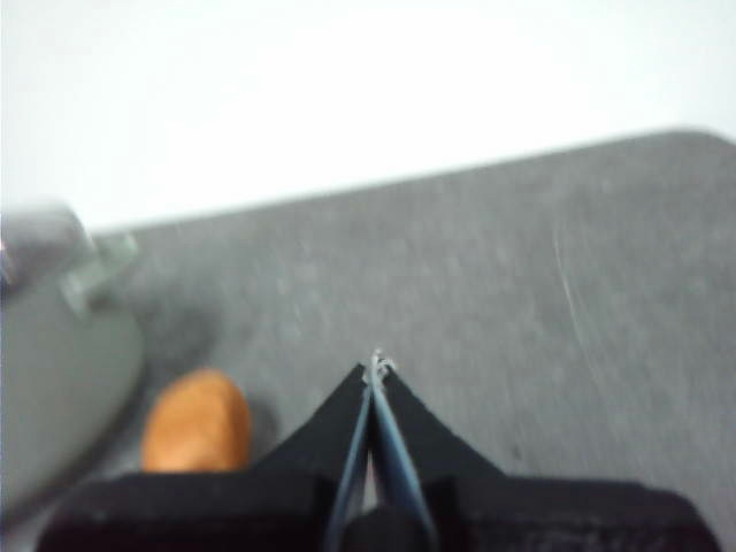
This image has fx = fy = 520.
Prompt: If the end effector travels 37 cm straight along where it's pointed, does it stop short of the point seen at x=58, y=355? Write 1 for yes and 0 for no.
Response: 0

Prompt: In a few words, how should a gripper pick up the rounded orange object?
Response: Open the fingers, then grip its sides gently.

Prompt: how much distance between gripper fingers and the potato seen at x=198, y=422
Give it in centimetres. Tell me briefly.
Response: Approximately 20.4 cm.

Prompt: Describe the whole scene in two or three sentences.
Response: A blurry view looks past a dark gripper with its fingers closed to a point, over a mottled grey surface with a bright white background behind it. A rounded orange object sits on the surface at the left, next to a large grey object that is partly out of view. A thin pale curved line runs across the right side of the surface.

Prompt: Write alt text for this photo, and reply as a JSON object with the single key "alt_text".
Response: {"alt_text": "Blurry gripper-camera view of a rounded orange object beside a large grey object on a mottled grey surface, with a white background."}

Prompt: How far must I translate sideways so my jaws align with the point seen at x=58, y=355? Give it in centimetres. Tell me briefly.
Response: Just about 19.9 cm to the left.

